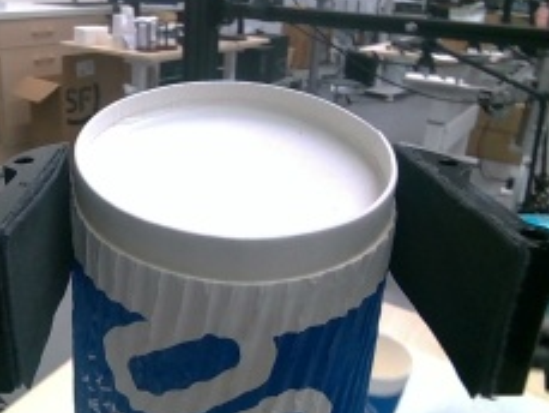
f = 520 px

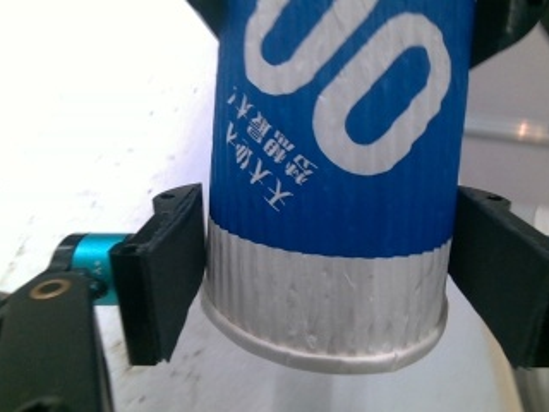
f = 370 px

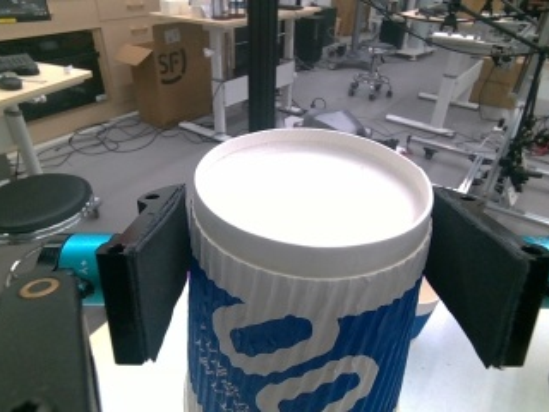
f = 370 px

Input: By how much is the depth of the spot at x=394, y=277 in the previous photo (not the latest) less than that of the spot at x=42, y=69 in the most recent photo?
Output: 136.3cm
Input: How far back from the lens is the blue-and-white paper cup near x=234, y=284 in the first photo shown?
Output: about 6.9cm
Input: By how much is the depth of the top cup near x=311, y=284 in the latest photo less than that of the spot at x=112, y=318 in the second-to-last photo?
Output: 13.2cm
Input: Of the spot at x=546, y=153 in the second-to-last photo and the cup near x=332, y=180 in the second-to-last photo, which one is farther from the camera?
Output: the spot at x=546, y=153 in the second-to-last photo
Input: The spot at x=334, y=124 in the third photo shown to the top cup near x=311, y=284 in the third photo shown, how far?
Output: about 210.8cm
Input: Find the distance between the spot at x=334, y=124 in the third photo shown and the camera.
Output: about 209.4cm
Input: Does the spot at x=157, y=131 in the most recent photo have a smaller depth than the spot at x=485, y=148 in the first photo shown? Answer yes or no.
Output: yes
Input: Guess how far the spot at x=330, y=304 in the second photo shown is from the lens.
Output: about 7.6cm
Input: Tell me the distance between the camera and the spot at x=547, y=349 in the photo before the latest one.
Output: about 6.7cm
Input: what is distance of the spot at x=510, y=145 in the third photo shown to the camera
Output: about 164.1cm
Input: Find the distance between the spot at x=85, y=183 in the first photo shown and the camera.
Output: about 7.4cm
